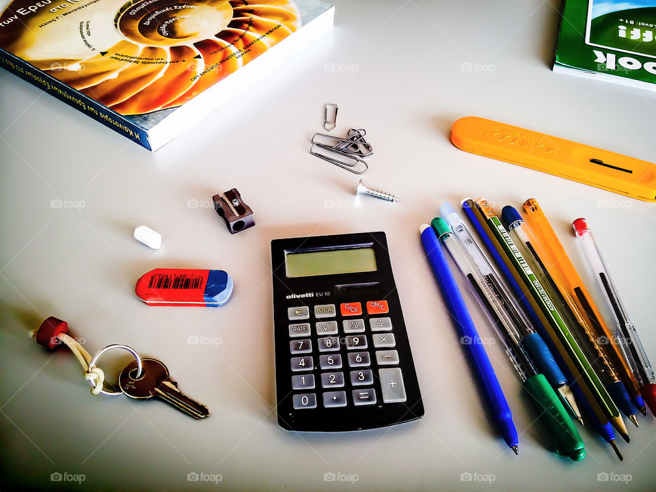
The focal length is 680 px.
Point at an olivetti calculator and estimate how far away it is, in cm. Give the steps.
Pixel: (339, 336)
Edge pixels: (323, 236), (356, 429)
Apparent size = √((356 - 323)² + (429 - 236)²) = 196 px
True size ≈ 9.5 cm
Distance from the camera = focal length · true size / apparent size = 680 · 9.5 / 196 = 33.0 cm
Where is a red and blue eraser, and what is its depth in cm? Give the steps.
Pixel: (184, 287)
Edge pixels: (134, 287), (231, 288)
Apparent size = √((231 - 134)² + (288 - 287)²) = 97 px
True size ≈ 5.0 cm
Distance from the camera = focal length · true size / apparent size = 680 · 5.0 / 97 = 35.1 cm
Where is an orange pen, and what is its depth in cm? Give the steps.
Pixel: (581, 296)
Edge pixels: (526, 200), (645, 409)
Apparent size = √((645 - 526)² + (409 - 200)²) = 241 px
True size ≈ 12.6 cm
Distance from the camera = focal length · true size / apparent size = 680 · 12.6 / 241 = 35.6 cm
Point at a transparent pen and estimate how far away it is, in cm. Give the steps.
Pixel: (516, 354)
Edge pixels: (436, 217), (580, 459)
Apparent size = √((580 - 436)² + (459 - 217)²) = 282 px
True size ≈ 13.2 cm
Distance from the camera = focal length · true size / apparent size = 680 · 13.2 / 282 = 31.8 cm
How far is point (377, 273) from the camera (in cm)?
35.7
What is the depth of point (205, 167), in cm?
41.6
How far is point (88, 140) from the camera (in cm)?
43.0
